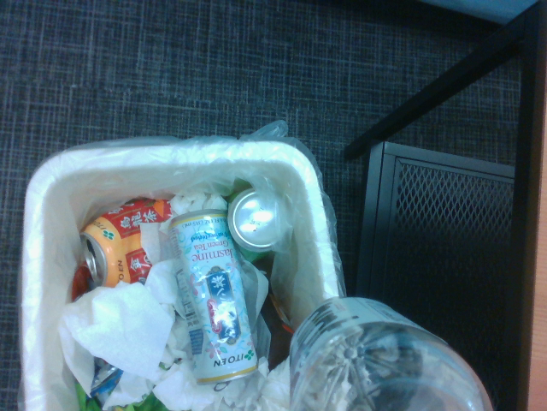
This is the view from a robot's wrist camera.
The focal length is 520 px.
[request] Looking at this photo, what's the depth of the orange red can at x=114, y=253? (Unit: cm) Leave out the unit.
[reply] 47.8
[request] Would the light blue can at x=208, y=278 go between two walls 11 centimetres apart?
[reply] Yes
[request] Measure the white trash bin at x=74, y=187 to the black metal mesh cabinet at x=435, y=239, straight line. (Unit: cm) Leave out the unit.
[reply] 50.5
